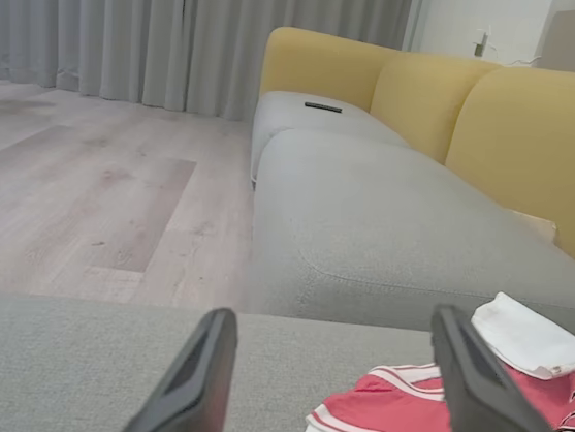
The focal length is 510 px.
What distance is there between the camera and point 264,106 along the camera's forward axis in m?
2.35

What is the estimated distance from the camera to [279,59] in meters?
2.92

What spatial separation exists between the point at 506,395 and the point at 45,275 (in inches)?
50.81

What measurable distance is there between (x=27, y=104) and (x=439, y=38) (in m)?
2.35

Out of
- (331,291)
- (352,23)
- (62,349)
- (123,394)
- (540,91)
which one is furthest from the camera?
(352,23)

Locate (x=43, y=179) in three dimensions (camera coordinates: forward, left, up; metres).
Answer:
(1.857, 0.850, 0.123)

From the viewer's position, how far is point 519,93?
4.354ft

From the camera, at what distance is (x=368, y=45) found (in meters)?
2.90

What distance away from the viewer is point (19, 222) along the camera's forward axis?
1.47 metres

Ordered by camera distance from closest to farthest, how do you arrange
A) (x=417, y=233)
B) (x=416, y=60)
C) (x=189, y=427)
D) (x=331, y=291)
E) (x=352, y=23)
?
(x=189, y=427), (x=331, y=291), (x=417, y=233), (x=416, y=60), (x=352, y=23)

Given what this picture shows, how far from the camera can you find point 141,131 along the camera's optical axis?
2.89m

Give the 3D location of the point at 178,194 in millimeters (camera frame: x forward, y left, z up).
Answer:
(1935, 403, 74)

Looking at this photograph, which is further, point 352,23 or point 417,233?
point 352,23

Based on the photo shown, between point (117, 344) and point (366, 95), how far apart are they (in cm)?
266.5

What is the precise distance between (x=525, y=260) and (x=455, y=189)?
1.367 feet

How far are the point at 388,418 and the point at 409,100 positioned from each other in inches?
78.70

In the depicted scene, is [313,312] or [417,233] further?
[417,233]

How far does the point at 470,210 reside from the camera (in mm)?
1001

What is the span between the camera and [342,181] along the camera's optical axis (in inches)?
40.40

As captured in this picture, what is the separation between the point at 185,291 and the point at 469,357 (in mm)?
1200

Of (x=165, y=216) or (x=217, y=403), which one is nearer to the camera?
(x=217, y=403)

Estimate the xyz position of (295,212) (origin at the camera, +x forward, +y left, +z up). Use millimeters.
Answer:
(869, -15, 5)

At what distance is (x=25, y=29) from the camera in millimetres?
3584
